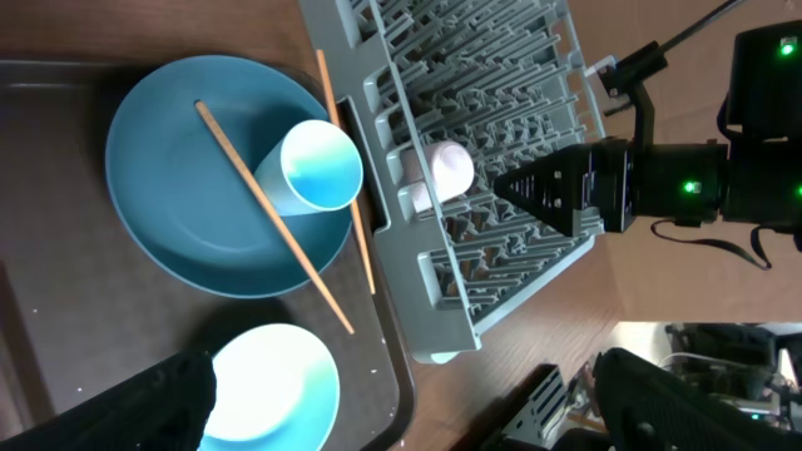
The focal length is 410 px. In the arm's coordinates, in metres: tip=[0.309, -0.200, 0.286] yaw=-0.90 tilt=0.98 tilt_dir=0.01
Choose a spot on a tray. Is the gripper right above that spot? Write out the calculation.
Tray: pixel (98, 313)
Where the gripper would land: (142, 342)
Error right in the picture: about -0.031 m
Error up in the picture: about 0.021 m
Picture right, in the arm's axes = (cos(yaw), sin(yaw)) = (cos(-0.90), sin(-0.90)) = (0.622, -0.783)
Picture up, in the arm's axes = (-sin(yaw), cos(yaw)) = (0.783, 0.622)
Move = error right * picture right + error up * picture up = -0.031 * (0.622, -0.783) + 0.021 * (0.783, 0.622) = (-0.003, 0.037) m
Goal = tip + move = (0.309, -0.200) + (-0.003, 0.037) = (0.306, -0.163) m
Distance to move = sqrt((-0.003)^2 + 0.037^2) = 0.037 m
Lined up (within 0.02 m)? 0.037 >= 0.02, so no
